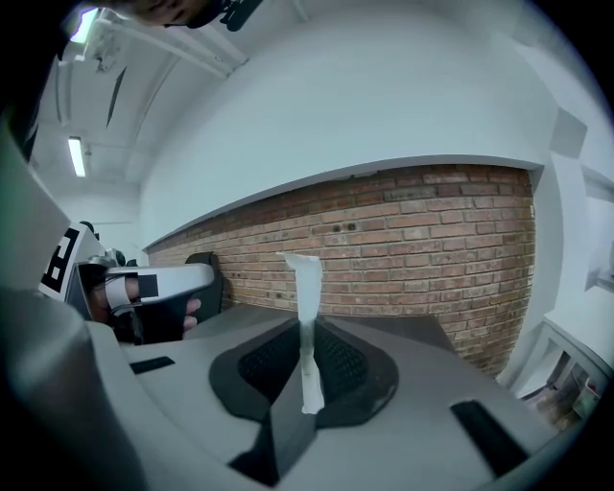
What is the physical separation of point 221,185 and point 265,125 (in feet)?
1.406

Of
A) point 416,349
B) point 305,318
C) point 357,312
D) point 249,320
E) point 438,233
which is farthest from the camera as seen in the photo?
point 249,320

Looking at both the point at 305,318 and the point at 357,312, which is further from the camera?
the point at 357,312

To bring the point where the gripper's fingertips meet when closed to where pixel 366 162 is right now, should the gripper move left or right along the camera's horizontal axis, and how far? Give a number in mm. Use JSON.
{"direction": "right", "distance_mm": 221}

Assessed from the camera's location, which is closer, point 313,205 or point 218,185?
point 313,205

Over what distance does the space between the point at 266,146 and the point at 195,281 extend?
73.4 cm

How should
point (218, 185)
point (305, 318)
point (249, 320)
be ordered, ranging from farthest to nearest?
point (218, 185), point (249, 320), point (305, 318)

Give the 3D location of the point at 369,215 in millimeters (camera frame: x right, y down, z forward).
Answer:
(271, -132, 590)

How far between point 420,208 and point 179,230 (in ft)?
6.202

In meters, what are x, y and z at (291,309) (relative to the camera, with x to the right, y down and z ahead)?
(-0.090, 0.364, 0.789)

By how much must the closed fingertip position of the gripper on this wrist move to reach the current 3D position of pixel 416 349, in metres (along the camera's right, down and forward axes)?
(0.378, 0.297, 0.250)

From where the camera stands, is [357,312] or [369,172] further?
[357,312]

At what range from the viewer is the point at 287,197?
2.428 ft

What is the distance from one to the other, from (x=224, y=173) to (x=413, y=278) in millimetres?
1128

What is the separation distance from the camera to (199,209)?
886mm

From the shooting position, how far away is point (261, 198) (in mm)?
738

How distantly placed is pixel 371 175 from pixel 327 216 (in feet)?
0.893

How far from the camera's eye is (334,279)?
0.676 metres

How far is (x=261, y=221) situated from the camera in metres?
0.824

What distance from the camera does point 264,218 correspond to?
0.813 m

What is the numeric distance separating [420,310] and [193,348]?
3.355 feet

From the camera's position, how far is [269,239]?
0.811 meters

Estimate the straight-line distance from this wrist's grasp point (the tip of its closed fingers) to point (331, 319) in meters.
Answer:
0.632

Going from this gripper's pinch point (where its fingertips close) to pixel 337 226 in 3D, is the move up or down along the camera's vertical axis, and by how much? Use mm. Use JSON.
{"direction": "up", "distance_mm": 141}

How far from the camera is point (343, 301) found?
664 millimetres

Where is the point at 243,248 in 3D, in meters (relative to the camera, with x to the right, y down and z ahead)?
(-0.417, 0.019, 0.904)

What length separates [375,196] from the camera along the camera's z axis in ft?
1.875
